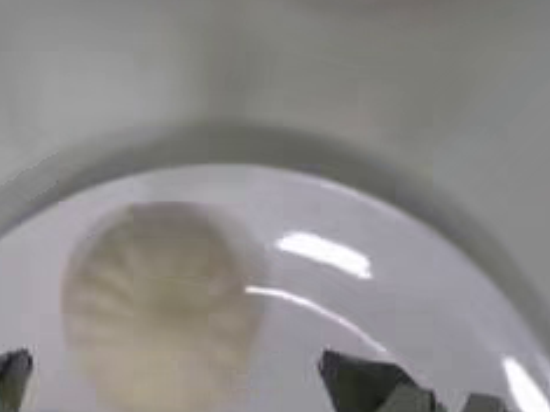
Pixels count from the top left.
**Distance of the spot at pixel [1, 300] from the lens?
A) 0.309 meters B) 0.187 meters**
A) 0.309 meters

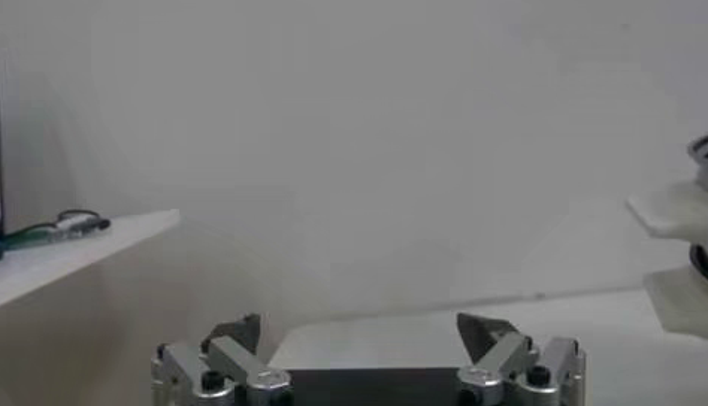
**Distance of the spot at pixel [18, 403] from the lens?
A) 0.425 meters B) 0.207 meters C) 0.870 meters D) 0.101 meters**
C) 0.870 meters

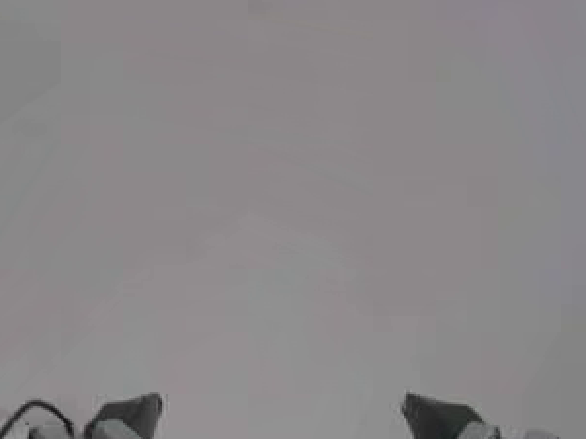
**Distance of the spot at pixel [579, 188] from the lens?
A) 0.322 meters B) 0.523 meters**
B) 0.523 meters

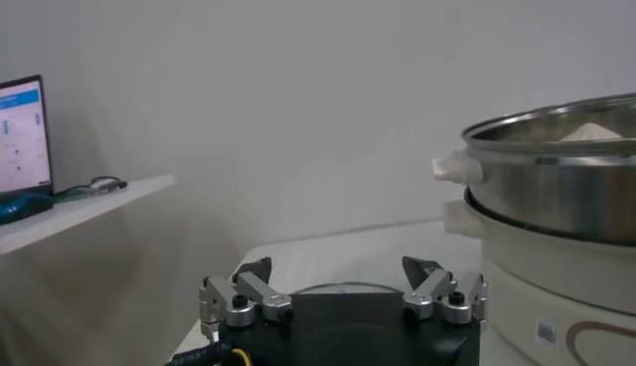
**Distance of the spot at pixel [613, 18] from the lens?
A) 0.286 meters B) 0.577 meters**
B) 0.577 meters

